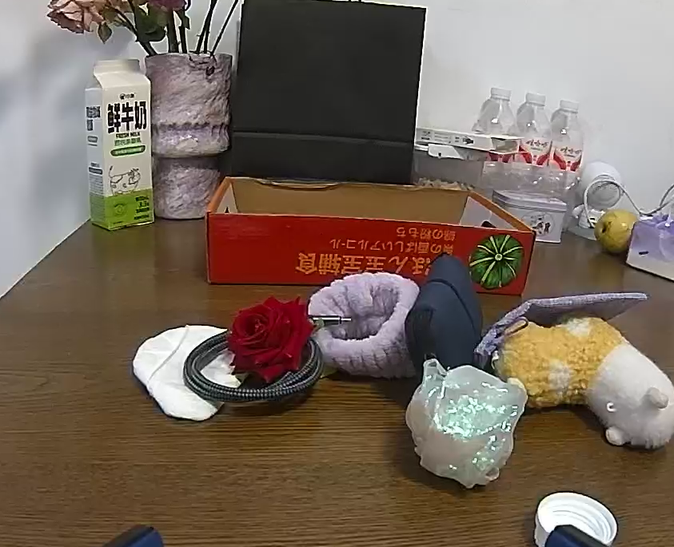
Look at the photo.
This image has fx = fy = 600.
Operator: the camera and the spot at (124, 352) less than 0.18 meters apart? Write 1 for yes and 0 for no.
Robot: 0
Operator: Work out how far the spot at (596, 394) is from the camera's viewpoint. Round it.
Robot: 0.36 meters
